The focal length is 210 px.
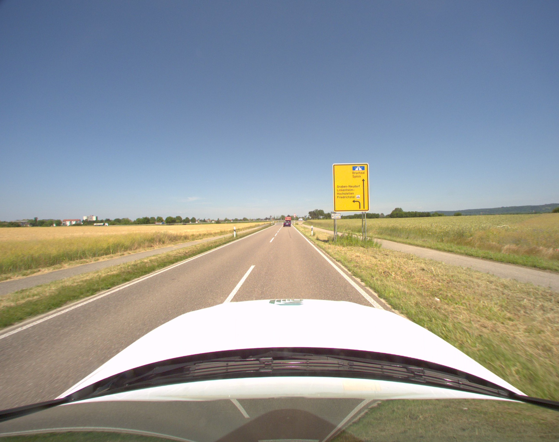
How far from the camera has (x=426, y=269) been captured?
668 centimetres

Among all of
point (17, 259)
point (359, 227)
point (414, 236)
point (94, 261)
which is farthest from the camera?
point (359, 227)

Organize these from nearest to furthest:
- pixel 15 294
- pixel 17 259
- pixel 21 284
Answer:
pixel 15 294 → pixel 21 284 → pixel 17 259

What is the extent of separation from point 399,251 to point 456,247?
3341 millimetres

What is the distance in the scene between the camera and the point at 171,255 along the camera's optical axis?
999 cm

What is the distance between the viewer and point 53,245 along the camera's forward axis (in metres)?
11.1

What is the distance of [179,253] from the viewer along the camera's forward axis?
10542 millimetres

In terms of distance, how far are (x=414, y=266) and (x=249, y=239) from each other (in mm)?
13599

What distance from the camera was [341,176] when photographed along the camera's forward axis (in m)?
13.2

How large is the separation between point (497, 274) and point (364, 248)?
6074 mm

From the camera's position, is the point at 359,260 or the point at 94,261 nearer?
the point at 359,260

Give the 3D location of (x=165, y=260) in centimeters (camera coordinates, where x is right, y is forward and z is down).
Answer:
(-461, 820, 158)

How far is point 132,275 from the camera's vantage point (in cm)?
617

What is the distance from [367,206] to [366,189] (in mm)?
1057

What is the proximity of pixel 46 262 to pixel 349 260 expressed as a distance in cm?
1388

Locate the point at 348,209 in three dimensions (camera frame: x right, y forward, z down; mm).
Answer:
(4100, 13232, -637)

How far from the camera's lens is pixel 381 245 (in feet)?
46.3

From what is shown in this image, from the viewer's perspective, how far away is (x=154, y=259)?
9.17 metres

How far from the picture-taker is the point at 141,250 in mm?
15050

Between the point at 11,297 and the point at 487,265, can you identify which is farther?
the point at 487,265

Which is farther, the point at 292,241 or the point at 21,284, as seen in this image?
the point at 292,241

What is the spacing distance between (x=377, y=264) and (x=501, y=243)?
29.3ft

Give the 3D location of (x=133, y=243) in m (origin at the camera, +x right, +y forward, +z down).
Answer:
(-11.72, 16.38, 1.86)
